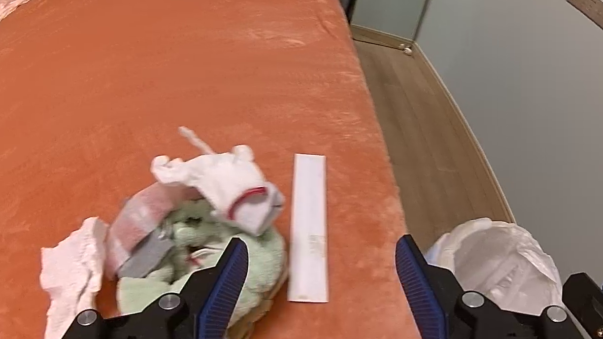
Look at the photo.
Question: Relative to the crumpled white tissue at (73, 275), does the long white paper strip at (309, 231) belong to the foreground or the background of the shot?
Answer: The background

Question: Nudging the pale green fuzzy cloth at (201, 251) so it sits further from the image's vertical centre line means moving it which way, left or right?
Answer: Left

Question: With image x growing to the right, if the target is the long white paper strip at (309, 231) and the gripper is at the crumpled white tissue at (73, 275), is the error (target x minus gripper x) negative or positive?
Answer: Positive

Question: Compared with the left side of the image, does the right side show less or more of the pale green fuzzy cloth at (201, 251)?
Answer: Less

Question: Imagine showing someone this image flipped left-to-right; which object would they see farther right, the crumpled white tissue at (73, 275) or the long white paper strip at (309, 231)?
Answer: The crumpled white tissue

